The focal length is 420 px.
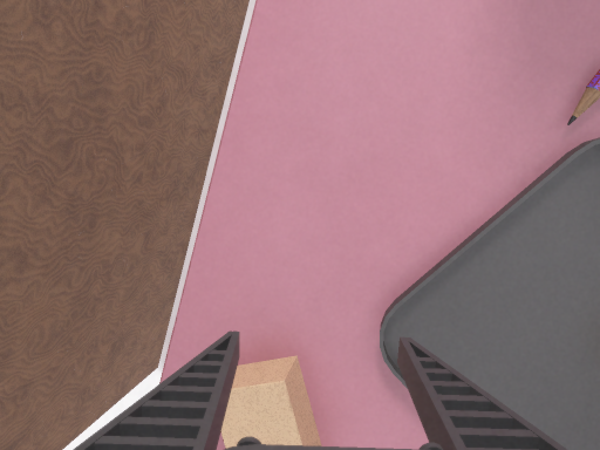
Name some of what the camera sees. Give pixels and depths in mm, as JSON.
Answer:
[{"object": "box", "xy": [270, 406], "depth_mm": 245}]

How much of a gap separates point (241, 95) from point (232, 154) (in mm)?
36

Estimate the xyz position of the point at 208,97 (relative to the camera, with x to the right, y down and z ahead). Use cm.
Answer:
(-19.8, -27.4, 91.1)

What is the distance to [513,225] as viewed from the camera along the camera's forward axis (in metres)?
0.233

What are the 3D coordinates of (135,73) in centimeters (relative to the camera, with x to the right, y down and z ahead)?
(-25.5, -23.5, 65.5)

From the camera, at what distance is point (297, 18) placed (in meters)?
0.245

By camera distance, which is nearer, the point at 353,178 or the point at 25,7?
the point at 353,178

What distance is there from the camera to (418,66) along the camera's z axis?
235 mm

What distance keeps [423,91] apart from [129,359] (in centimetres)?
93.0

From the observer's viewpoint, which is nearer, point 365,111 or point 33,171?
point 365,111

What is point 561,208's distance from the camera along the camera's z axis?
0.744 ft

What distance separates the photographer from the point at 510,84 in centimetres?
22.7

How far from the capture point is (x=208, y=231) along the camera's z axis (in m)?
0.276

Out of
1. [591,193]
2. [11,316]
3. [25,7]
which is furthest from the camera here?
[11,316]

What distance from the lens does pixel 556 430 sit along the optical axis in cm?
24.3

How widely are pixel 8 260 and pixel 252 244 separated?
1.420 ft

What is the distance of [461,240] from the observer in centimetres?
24.3

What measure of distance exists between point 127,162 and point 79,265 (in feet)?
0.603
